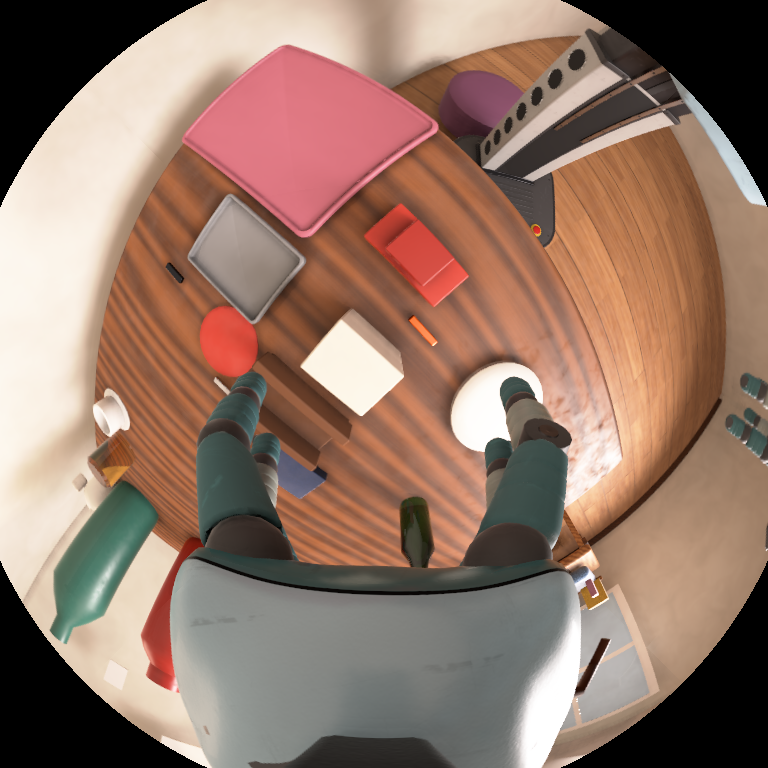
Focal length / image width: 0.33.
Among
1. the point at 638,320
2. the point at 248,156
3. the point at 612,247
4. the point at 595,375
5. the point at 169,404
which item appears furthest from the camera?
the point at 638,320

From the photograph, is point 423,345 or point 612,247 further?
point 612,247

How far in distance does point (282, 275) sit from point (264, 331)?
3.42 inches

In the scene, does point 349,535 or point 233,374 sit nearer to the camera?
point 233,374

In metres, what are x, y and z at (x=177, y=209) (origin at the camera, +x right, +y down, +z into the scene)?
(-0.337, -0.285, 0.247)

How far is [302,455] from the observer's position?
0.37m

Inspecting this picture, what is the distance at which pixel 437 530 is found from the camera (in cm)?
52.5

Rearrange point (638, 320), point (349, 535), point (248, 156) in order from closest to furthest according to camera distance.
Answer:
1. point (248, 156)
2. point (349, 535)
3. point (638, 320)

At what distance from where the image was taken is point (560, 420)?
0.40m

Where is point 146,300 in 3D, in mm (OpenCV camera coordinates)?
(-438, -154, 306)

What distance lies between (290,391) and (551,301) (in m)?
0.40

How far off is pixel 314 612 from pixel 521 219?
1.344 ft

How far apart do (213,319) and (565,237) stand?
1.44m

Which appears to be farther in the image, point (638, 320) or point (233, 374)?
point (638, 320)

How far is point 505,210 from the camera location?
26.4cm

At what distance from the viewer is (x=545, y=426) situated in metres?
0.07

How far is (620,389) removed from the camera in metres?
1.23

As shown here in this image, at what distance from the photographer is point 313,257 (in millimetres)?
298

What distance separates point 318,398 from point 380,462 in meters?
0.16

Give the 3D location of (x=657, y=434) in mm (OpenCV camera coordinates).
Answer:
(2695, 498, 1425)

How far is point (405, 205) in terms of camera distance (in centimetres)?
26.9

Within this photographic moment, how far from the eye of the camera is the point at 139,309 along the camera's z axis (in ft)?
1.02

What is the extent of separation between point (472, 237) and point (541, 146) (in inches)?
21.22
